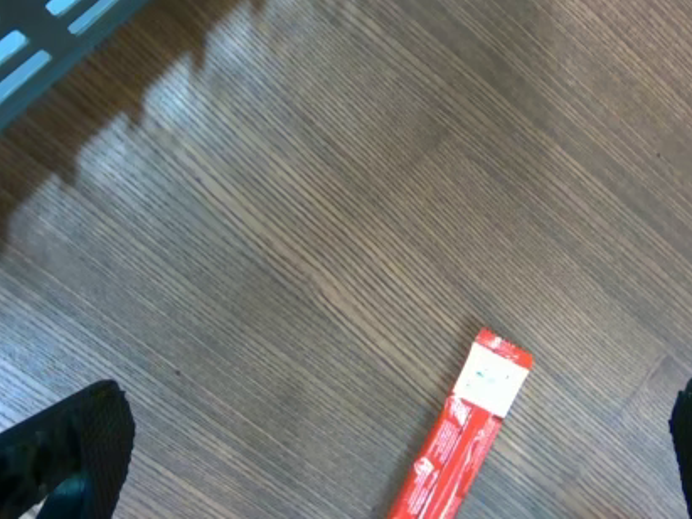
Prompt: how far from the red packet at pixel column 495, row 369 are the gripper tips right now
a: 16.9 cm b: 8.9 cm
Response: a

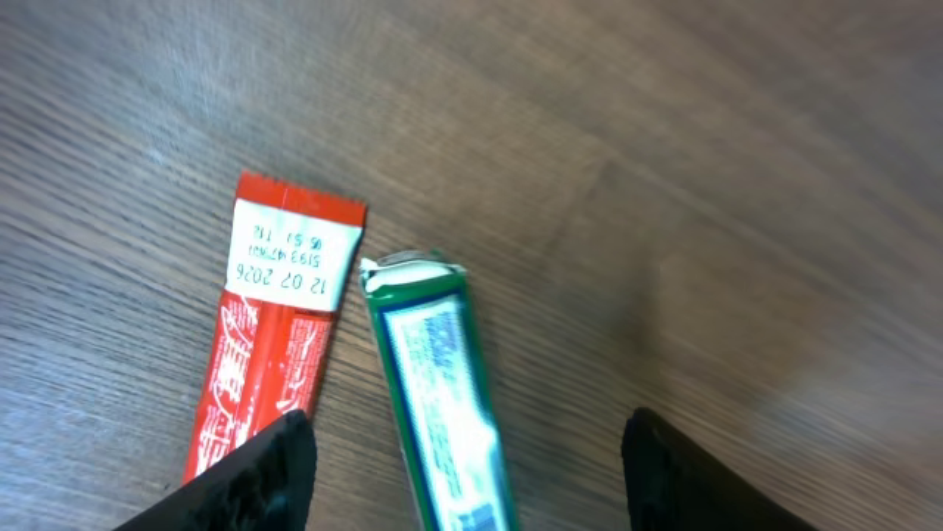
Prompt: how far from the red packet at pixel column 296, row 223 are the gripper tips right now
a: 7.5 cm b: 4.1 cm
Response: a

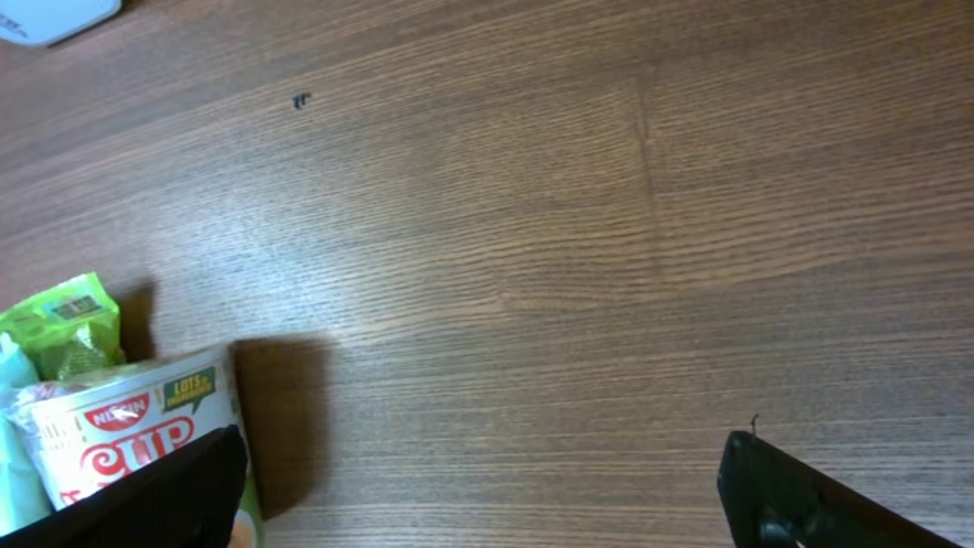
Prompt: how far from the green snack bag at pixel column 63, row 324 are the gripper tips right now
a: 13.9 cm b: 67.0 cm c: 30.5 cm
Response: c

